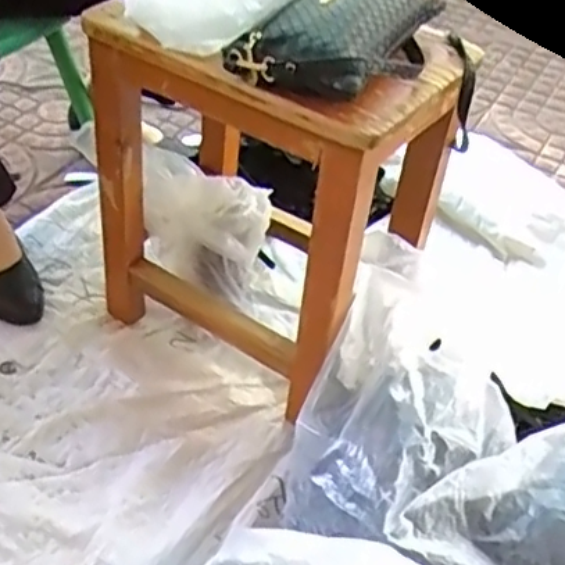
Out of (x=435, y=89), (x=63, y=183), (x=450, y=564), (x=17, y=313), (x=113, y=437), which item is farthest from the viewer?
(x=63, y=183)

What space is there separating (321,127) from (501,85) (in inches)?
36.82

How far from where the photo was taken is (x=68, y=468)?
807mm

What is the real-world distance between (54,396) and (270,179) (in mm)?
428

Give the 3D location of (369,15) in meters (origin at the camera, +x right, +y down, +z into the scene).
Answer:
(0.072, -0.222, 0.672)

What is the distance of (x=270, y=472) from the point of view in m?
0.820

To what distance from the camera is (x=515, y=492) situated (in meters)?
0.668

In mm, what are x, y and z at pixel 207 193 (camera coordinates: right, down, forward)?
(-83, -98, 866)

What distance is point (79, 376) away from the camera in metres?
0.896

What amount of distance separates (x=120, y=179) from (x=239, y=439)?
12.12 inches

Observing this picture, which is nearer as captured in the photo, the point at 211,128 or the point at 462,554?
the point at 462,554

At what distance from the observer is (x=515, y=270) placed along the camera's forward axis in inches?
43.02

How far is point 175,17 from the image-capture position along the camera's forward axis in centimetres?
66.1

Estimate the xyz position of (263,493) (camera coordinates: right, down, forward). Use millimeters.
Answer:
(-20, 218, 799)

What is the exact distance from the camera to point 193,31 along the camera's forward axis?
674 millimetres

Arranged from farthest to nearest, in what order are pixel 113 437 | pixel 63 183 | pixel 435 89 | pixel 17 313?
pixel 63 183, pixel 17 313, pixel 113 437, pixel 435 89

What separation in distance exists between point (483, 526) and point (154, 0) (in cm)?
51.5

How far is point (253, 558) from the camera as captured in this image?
53.3cm

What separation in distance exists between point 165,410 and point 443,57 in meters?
0.458

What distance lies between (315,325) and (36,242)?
0.474 m

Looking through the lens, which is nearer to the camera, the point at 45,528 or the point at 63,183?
the point at 45,528

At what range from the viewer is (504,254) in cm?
109.8

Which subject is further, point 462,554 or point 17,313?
point 17,313
